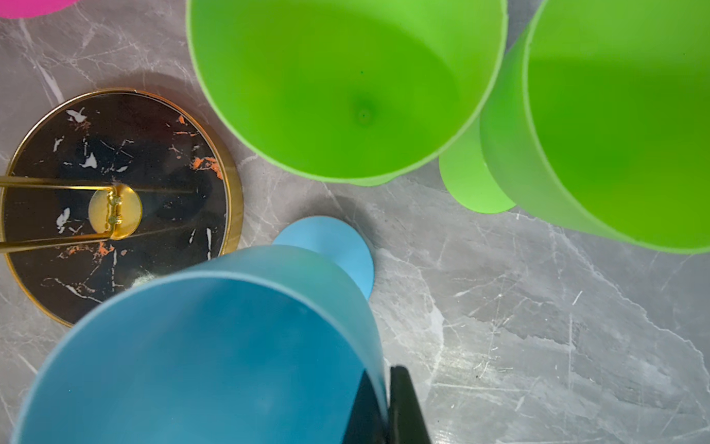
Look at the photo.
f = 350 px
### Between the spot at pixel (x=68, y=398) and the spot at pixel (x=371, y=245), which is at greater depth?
The spot at pixel (x=371, y=245).

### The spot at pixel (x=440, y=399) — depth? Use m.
About 0.261 meters.

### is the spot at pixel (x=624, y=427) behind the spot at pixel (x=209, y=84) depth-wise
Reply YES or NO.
YES.

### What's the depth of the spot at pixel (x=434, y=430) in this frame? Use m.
About 0.262 meters.

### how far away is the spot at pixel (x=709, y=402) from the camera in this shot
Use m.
About 0.246 meters.

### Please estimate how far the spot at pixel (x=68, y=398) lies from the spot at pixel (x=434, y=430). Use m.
About 0.235 meters.

